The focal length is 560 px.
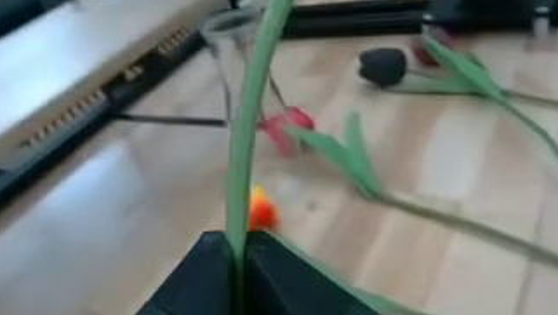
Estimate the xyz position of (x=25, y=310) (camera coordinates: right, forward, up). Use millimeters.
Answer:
(-187, 391, -113)

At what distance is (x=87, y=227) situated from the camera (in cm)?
46.7

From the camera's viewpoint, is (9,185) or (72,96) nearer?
(72,96)

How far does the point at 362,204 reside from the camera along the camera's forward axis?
426 millimetres

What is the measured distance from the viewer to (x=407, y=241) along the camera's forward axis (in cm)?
38.3

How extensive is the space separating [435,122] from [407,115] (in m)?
0.03

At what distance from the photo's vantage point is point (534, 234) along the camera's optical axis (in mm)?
369

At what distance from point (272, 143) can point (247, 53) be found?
0.475 ft

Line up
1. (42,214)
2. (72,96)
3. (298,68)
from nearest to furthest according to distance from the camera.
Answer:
(72,96) < (42,214) < (298,68)

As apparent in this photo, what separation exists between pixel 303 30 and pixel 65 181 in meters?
0.36

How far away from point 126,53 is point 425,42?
1.044ft

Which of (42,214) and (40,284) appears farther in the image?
(42,214)

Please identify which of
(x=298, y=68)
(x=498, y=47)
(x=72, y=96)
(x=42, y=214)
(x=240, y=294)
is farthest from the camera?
(x=298, y=68)

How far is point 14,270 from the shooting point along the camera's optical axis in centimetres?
43.5

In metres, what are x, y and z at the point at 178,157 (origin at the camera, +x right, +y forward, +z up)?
(-0.099, 0.541, 0.000)

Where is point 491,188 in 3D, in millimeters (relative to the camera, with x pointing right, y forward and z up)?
(143, 412, -22)

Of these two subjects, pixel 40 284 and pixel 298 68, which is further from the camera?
pixel 298 68

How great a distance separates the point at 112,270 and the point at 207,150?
16.8 centimetres

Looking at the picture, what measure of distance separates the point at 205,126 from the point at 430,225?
0.890ft

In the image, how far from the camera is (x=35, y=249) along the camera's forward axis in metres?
0.45

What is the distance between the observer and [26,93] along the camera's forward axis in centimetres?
35.1

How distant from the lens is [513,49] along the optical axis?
0.59 m

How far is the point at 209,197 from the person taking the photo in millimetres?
472
